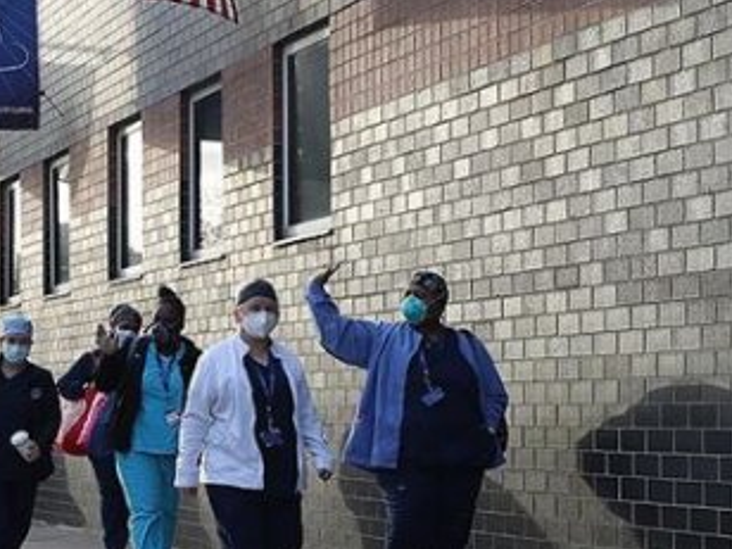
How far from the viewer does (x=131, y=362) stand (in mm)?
10824

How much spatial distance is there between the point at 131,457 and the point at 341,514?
57.8 inches

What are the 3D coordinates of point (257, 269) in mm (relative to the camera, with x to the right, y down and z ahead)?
(-757, -34, 12652)

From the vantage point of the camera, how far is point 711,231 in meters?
8.13

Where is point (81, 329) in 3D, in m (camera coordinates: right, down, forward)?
(-2.64, 0.51, 16.64)

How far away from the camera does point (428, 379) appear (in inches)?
346

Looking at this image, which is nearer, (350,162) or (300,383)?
(300,383)

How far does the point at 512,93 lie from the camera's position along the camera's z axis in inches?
382

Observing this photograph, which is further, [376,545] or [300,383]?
[376,545]

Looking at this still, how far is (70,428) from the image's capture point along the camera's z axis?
11590 mm

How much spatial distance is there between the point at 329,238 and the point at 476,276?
188 cm

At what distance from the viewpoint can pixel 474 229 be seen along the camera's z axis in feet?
32.8

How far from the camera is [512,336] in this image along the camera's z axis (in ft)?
31.6

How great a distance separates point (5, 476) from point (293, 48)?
13.3ft

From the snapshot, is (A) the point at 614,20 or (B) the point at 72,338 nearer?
(A) the point at 614,20

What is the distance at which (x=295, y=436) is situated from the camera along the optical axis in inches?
326

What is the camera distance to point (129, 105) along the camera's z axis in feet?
50.7

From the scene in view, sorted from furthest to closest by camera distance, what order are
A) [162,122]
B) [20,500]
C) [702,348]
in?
[162,122] → [20,500] → [702,348]

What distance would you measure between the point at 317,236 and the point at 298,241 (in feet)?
0.91

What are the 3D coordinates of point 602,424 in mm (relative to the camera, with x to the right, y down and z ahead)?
(1129, 723, 8882)

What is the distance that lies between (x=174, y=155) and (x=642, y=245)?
21.4 ft

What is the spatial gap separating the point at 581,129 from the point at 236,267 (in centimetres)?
448

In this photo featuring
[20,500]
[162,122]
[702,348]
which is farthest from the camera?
[162,122]
